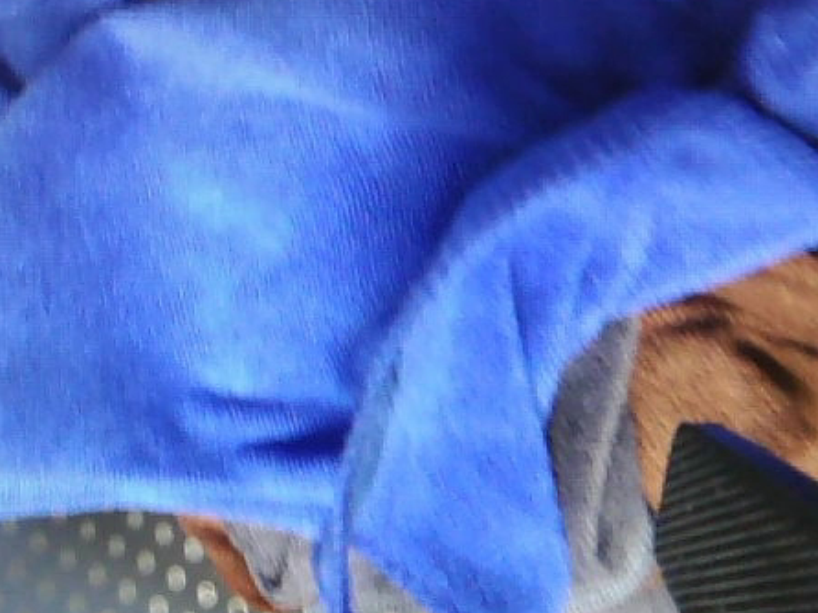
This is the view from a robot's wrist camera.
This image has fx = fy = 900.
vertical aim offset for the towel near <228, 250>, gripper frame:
0.004m up.
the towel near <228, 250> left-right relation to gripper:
Left.
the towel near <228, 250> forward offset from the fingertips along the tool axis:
0.083m.
